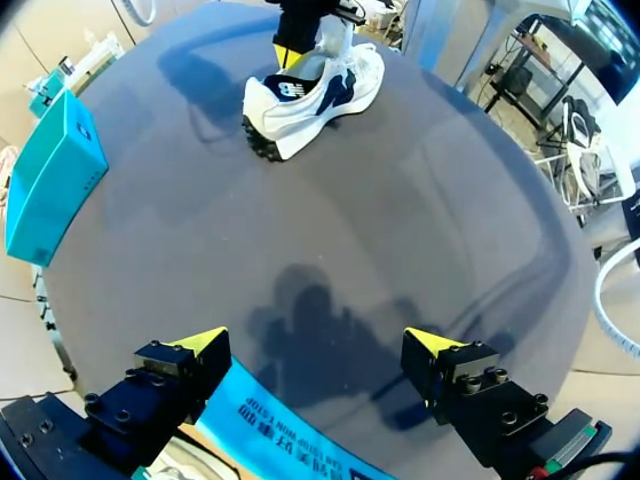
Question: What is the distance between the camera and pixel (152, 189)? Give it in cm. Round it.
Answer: The camera is 32 cm from pixel (152, 189).

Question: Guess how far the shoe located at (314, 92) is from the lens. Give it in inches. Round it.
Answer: I'd say 10 in.

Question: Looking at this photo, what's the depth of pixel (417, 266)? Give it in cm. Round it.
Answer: That's 30 cm.

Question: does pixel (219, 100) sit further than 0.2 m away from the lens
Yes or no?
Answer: Yes

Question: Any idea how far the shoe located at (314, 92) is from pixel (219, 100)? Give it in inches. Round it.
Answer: It's about 9 in.

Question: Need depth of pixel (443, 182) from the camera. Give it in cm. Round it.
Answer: Looks like 33 cm.

